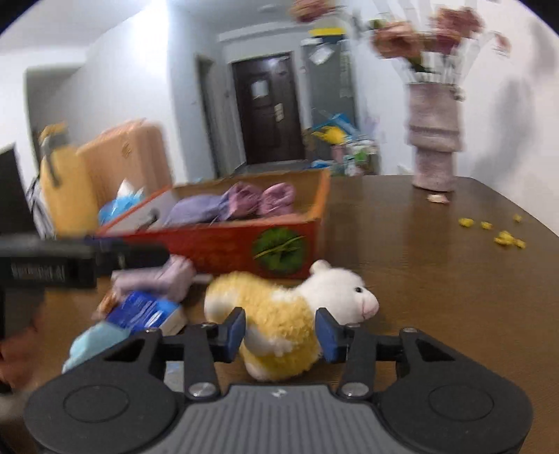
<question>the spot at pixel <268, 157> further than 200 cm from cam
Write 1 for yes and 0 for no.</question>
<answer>1</answer>
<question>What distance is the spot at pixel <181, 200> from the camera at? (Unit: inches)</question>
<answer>approx. 19.0 in</answer>
